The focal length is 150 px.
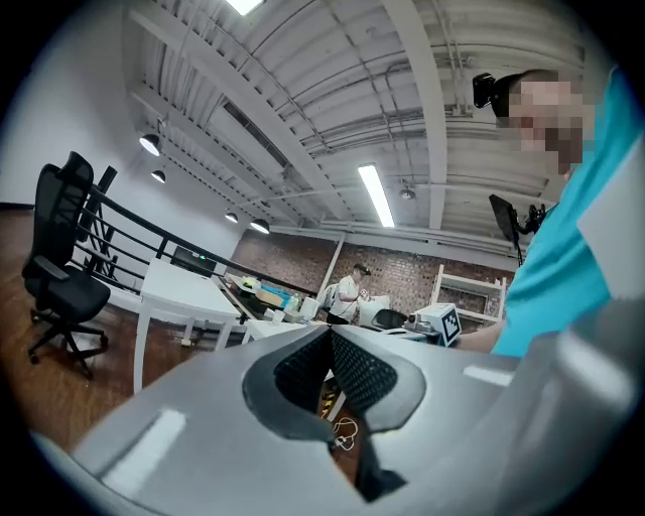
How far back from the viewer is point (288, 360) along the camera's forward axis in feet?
0.22

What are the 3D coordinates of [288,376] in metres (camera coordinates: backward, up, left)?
(-0.065, -0.064, 0.020)

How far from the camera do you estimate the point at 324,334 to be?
96mm

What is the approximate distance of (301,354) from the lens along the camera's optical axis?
7.5cm

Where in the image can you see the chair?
[62, 263]

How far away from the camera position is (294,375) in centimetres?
6.9

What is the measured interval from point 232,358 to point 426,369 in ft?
0.30

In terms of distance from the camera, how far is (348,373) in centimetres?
8.2

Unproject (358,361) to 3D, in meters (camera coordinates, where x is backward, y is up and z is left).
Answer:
(-0.076, -0.063, -0.018)

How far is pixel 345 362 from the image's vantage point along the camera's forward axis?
0.284 feet

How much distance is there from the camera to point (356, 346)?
0.08m

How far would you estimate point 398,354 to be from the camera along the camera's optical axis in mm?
64

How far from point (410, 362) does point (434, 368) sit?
12 millimetres
